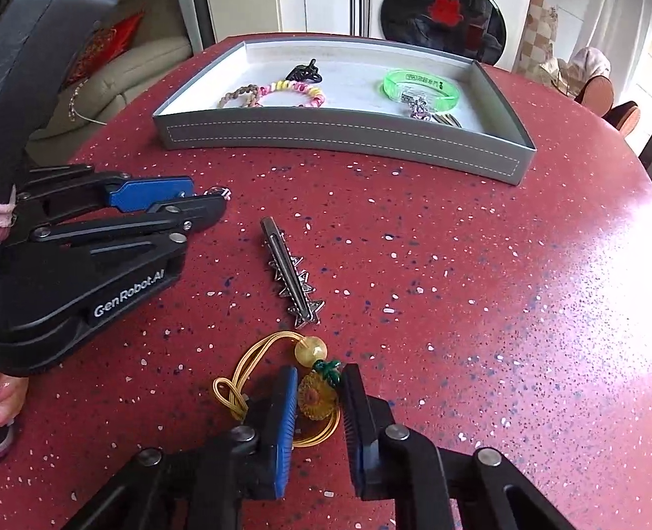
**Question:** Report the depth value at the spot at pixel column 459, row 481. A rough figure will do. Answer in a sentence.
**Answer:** The spot at pixel column 459, row 481 lies at roughly 6 centimetres from the camera.

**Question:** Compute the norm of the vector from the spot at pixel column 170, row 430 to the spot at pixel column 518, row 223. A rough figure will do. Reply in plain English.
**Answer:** Straight-line distance, the spot at pixel column 170, row 430 to the spot at pixel column 518, row 223: 24 centimetres.

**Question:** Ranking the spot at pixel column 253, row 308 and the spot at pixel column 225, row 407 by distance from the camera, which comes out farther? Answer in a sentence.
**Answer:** For the spot at pixel column 253, row 308 versus the spot at pixel column 225, row 407, the deeper object is the spot at pixel column 253, row 308.

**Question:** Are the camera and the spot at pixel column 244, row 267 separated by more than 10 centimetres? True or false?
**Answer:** True.

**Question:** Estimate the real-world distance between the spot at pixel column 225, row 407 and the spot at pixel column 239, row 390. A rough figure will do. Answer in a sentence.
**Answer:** The distance of the spot at pixel column 225, row 407 from the spot at pixel column 239, row 390 is about 1 centimetre.

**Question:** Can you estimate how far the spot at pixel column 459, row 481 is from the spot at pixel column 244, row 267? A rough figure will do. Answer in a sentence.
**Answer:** The Euclidean distance from the spot at pixel column 244, row 267 to the spot at pixel column 459, row 481 measures 14 centimetres.

